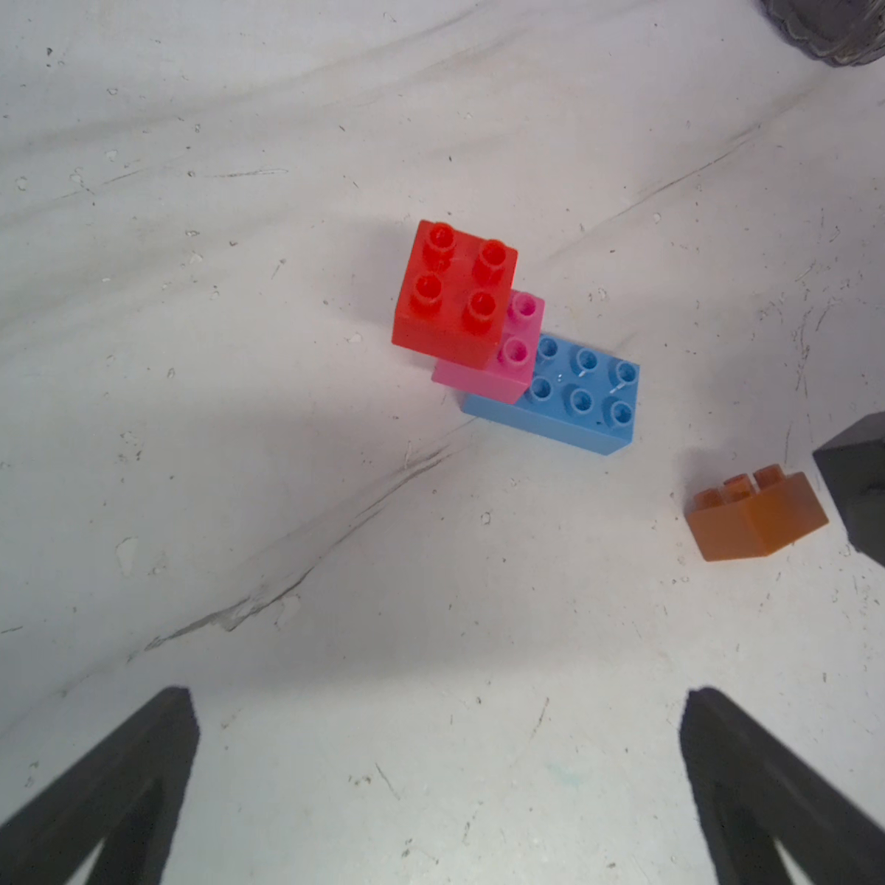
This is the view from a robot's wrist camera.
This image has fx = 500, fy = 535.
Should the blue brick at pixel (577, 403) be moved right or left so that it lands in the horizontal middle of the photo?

left

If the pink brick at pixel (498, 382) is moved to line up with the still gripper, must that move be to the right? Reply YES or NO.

NO

